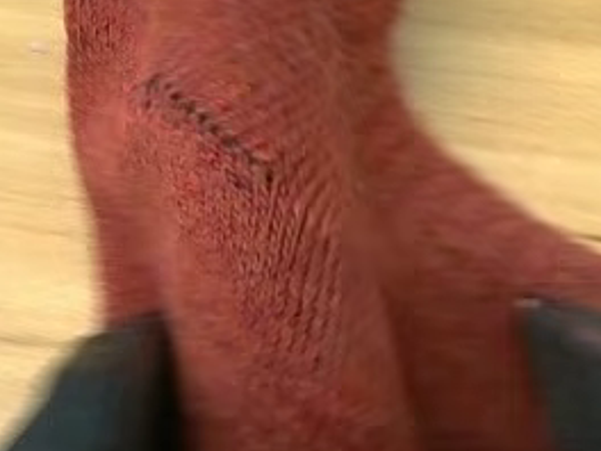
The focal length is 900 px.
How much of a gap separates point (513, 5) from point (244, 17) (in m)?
0.078

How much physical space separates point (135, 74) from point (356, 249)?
3.4 centimetres

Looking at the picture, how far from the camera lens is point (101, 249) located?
113 millimetres

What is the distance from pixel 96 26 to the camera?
11.7cm

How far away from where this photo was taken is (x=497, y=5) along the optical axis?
0.524 feet

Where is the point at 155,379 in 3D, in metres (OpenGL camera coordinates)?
(-0.013, -0.014, -0.082)

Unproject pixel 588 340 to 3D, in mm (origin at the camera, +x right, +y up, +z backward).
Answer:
(26, -11, -82)

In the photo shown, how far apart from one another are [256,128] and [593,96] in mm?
83

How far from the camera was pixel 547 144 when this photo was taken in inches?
5.85

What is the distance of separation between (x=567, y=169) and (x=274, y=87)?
71 mm

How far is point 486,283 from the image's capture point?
4.39 inches

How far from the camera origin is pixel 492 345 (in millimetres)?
106

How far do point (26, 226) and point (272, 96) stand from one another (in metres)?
0.063

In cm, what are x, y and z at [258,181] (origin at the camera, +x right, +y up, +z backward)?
(-0.4, 0.4, -8.8)

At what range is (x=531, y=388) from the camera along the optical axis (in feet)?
0.332

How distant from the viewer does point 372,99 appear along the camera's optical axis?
125 millimetres

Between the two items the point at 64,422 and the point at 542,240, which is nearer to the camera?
the point at 64,422

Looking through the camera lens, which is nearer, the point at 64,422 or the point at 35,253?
the point at 64,422

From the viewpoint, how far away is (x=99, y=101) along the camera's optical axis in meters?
0.117
